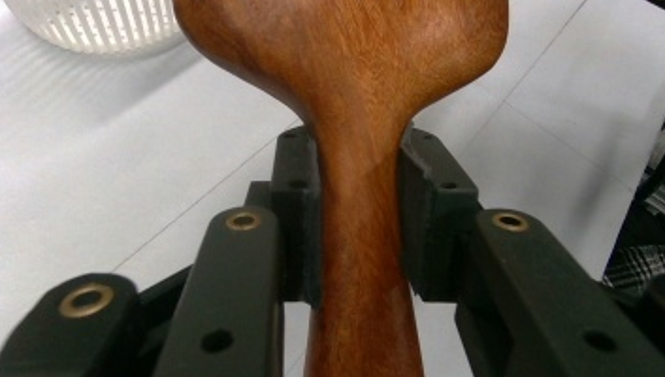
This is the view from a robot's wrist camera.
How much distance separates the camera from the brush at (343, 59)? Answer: 86 mm
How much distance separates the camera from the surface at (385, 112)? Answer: 90 mm
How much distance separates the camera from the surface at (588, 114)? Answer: 315 mm
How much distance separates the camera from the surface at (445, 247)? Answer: 80 mm
